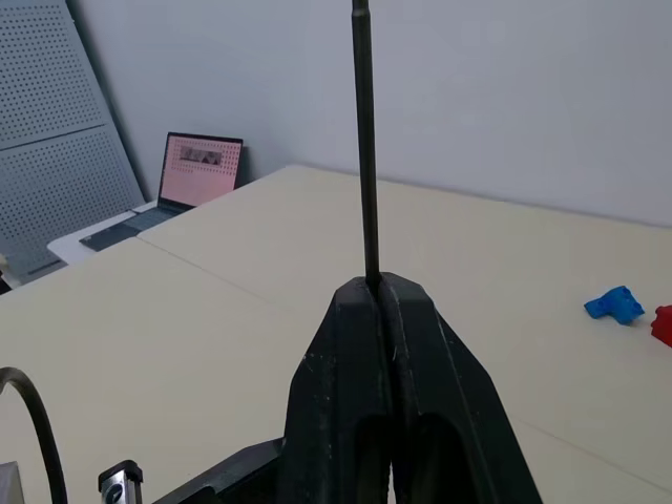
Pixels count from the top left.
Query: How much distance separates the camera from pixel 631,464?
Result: approx. 0.29 meters
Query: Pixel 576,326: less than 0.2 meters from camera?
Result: no
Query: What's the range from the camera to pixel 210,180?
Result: approx. 1.12 meters
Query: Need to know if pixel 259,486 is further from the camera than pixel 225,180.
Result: no
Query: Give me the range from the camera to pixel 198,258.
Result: approx. 0.63 meters
